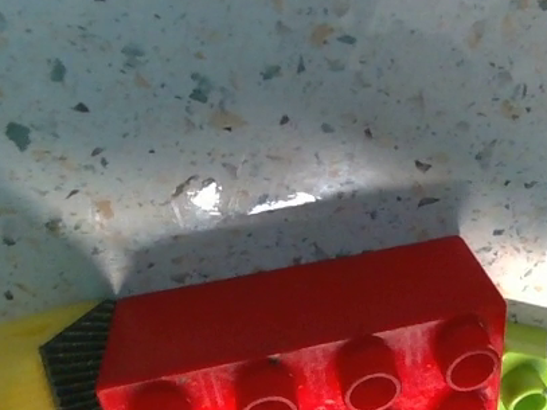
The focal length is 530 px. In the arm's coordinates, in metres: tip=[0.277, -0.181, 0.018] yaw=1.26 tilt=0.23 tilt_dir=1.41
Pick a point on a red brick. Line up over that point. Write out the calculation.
Red brick: at (304, 347)
Going straight down, the gripper lands at: (337, 329)
Gap right in the image ≈ -0.008 m
Gap up in the image ≈ 0.008 m, ignoring height (the point only appears below the landing spot because of the viewpoint)
Image right, in the arm's axes = (cos(yaw), sin(yaw)) = (cos(1.26), sin(1.26)) = (0.306, 0.952)
Image up, in the arm's axes = (-sin(yaw), cos(yaw)) = (-0.952, 0.306)
Move = gap right · image right + gap up · image up = -0.008 · (0.306, 0.952) + 0.008 · (-0.952, 0.306) = (-0.010, -0.005) m
New position = tip + move = (0.277, -0.181) + (-0.010, -0.005) = (0.267, -0.186) m
Distance to move = √((-0.010)² + (-0.005)²) = 0.011 m
Lined up before the move (within 0.02 m)? 0.011 < 0.02, so yes
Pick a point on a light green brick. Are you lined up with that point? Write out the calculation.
Light green brick: at (526, 407)
Going straight down, the gripper lands at: (337, 329)
Gap right in the image ≈ 0.038 m
Gap up in the image ≈ -0.024 m
Image right, in the arm's axes = (cos(yaw), sin(yaw)) = (cos(1.26), sin(1.26)) = (0.306, 0.952)
Image up, in the arm's axes = (-sin(yaw), cos(yaw)) = (-0.952, 0.306)
Move = gap right · image right + gap up · image up = 0.038 · (0.306, 0.952) + (-0.024) · (-0.952, 0.306) = (0.034, 0.029) m
New position = tip + move = (0.277, -0.181) + (0.034, 0.029) = (0.311, -0.152) m
Distance to move = √(0.034² + 0.029²) = 0.045 m
Lined up (within 0.02 m)? 0.045 ≥ 0.02, so no
